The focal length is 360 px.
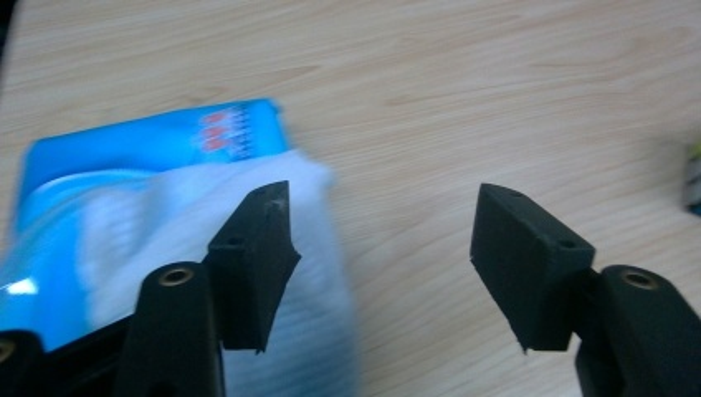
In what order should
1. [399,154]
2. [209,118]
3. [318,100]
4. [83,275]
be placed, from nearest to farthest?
[83,275] → [209,118] → [399,154] → [318,100]

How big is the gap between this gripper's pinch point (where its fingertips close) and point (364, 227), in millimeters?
92

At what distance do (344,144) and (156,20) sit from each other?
215 mm

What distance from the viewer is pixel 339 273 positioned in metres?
0.19

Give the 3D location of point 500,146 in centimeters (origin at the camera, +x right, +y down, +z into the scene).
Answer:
(9.7, -3.4, 23.2)

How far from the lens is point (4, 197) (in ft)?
0.72

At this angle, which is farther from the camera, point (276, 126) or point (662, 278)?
point (276, 126)

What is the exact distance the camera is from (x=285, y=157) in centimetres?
15.5

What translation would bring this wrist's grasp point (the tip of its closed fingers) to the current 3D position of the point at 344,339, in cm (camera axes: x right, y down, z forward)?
(-1.2, 6.0, 5.8)

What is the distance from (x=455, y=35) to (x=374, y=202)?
16.9cm

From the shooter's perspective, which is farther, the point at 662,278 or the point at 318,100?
the point at 318,100

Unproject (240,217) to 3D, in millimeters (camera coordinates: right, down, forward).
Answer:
(-26, 4, 83)

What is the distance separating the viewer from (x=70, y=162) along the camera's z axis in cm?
14.8

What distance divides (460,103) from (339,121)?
8.6 cm

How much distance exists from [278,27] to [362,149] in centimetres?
14.7

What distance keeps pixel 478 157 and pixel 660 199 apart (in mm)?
106

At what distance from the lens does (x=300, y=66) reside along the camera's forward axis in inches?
10.79

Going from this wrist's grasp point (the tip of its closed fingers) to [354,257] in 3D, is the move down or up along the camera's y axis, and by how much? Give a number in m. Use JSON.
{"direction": "down", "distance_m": 0.024}

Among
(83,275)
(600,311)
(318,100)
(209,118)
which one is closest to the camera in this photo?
(600,311)

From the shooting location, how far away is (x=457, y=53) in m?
0.28

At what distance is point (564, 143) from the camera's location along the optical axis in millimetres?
232

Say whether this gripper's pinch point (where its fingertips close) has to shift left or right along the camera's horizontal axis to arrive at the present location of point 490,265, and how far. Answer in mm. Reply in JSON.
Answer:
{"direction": "right", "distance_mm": 27}

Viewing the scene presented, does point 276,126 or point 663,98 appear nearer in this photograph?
point 276,126

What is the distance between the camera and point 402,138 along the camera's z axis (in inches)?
9.33

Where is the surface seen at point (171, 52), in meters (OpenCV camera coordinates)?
(-0.144, -0.118, 0.286)

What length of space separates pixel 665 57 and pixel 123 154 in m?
0.37

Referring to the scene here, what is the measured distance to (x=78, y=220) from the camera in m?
0.13
